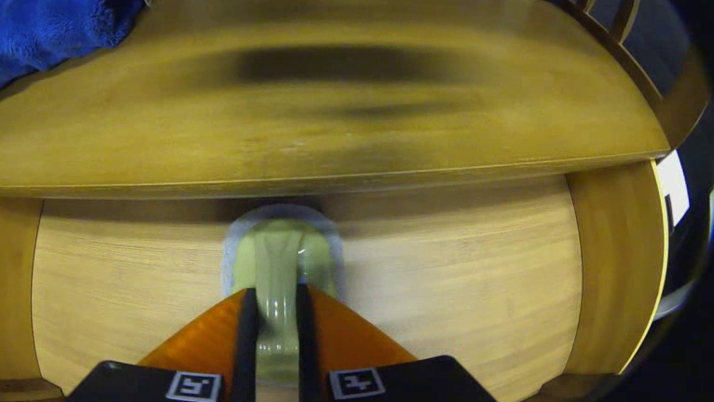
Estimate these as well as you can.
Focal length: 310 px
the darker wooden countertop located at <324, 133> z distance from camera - 9 cm
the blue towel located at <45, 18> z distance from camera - 5 cm
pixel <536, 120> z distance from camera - 11 cm
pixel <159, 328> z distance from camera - 16 cm
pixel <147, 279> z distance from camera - 17 cm
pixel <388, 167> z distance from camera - 9 cm
